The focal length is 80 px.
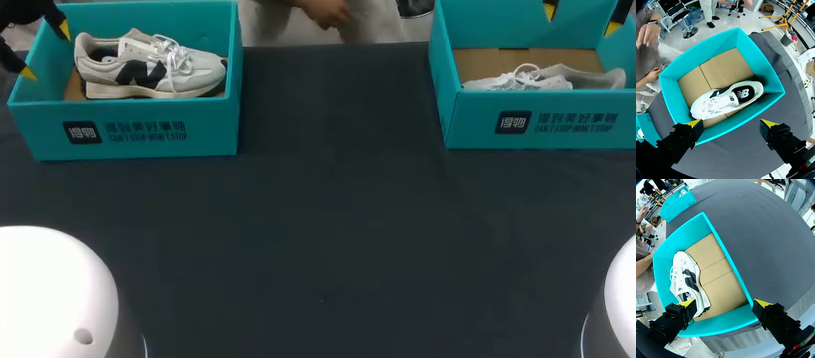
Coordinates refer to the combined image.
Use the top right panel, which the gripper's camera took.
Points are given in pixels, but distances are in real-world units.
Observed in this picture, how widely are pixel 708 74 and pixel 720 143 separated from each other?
1.138 feet

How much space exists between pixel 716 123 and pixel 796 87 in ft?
1.658

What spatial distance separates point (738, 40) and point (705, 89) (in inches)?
10.63

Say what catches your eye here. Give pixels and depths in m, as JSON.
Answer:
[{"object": "sneaker", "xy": [727, 98], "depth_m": 0.254}]

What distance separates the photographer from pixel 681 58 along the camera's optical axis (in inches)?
9.50

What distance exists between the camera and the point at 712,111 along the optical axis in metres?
0.257

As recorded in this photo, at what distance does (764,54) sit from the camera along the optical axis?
360mm

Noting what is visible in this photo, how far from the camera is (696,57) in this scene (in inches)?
11.59

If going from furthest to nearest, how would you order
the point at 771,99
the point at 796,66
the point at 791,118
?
the point at 796,66 → the point at 791,118 → the point at 771,99

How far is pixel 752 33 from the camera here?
38.1cm

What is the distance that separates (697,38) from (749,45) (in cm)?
150.9

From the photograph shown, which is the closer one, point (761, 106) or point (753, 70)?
point (761, 106)

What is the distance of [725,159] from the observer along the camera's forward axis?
315 millimetres

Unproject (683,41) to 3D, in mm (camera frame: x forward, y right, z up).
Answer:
(1298, -948, 1046)

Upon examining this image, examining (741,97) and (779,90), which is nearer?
(779,90)

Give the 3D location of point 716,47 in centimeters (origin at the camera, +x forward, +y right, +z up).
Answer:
(30.1, -4.0, 17.8)

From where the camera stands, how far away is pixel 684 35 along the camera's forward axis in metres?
1.257

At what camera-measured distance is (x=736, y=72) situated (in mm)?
350
